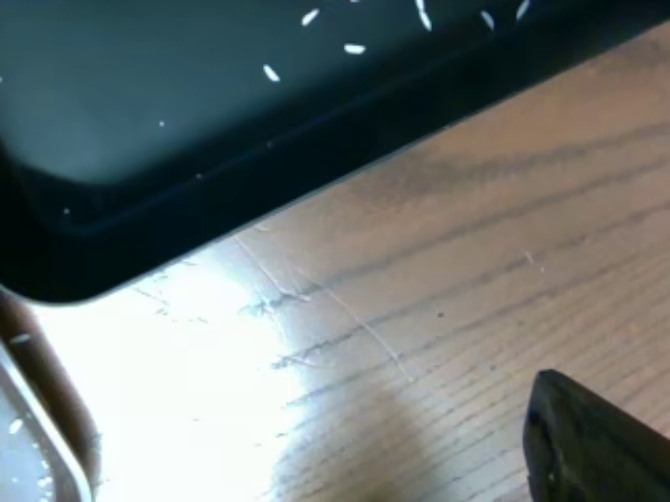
Is the gripper currently to the right of the black tray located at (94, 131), so that it must move left? Yes or no?
yes

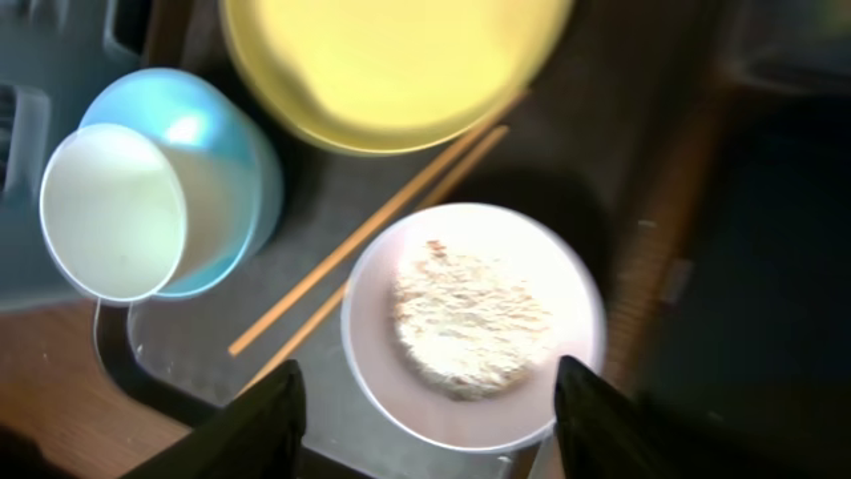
Is the gripper currently to the right of the round yellow plate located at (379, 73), so that it must move left? Yes or no?
yes

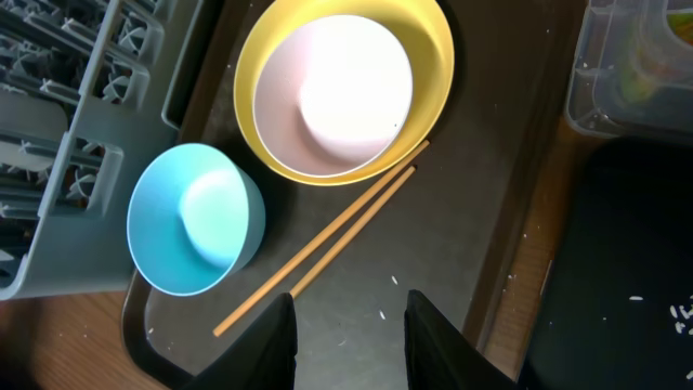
Is the gripper currently to the right of the round yellow plate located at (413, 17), so that it must move left? Yes or no?
no

